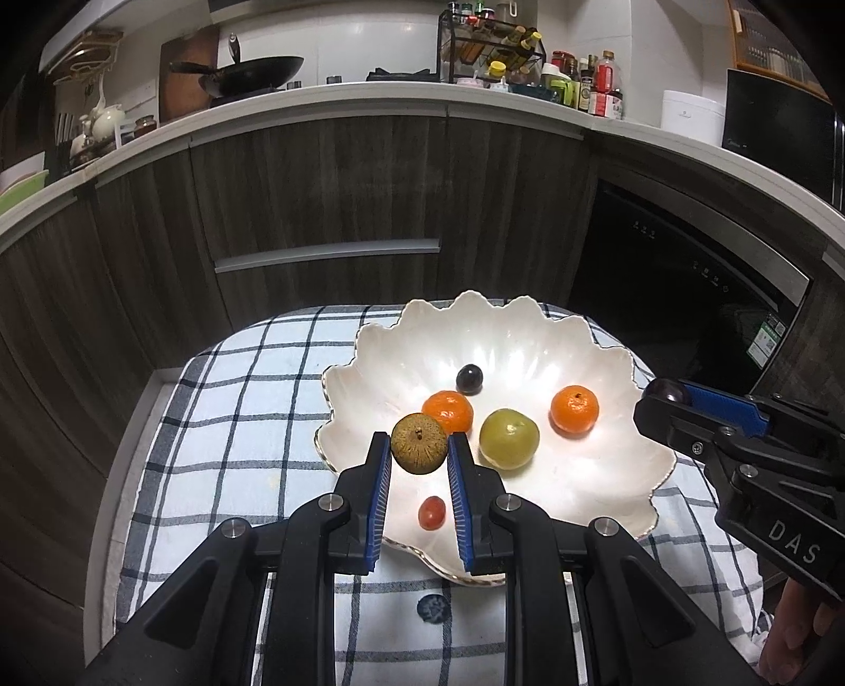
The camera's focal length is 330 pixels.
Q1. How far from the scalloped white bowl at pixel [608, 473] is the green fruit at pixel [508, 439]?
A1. 10.1 centimeters.

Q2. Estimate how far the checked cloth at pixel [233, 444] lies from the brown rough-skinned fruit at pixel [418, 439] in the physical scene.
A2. 23.0 centimeters.

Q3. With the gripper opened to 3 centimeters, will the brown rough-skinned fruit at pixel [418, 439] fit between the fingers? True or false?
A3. True.

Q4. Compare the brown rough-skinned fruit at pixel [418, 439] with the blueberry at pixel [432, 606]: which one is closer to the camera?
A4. The brown rough-skinned fruit.

